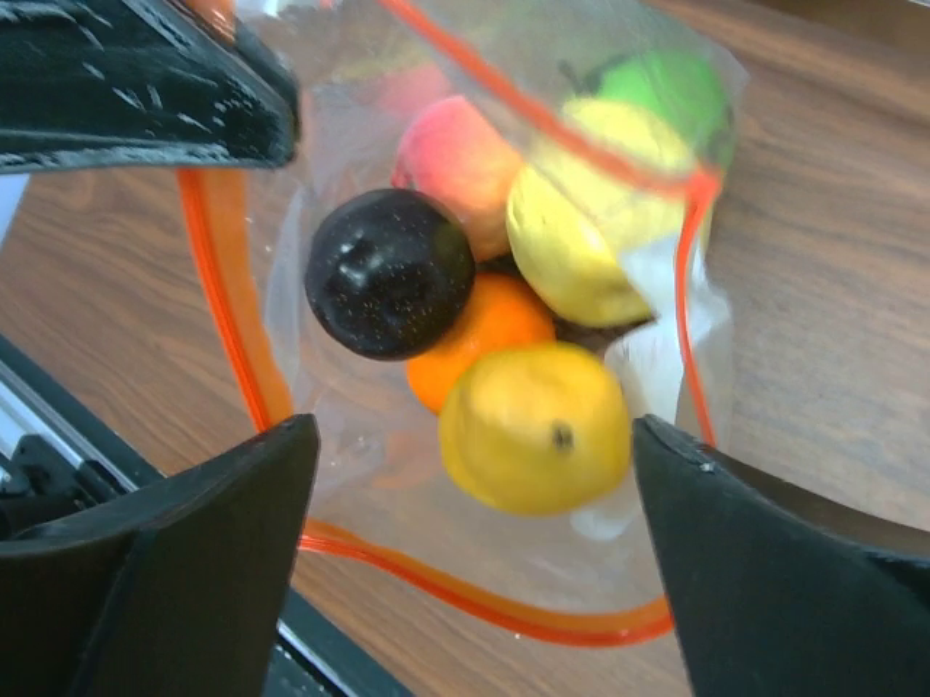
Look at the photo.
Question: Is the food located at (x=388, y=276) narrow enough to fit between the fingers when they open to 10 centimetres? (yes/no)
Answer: Yes.

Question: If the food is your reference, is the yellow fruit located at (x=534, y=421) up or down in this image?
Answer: down

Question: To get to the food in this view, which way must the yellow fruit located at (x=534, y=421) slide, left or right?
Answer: left

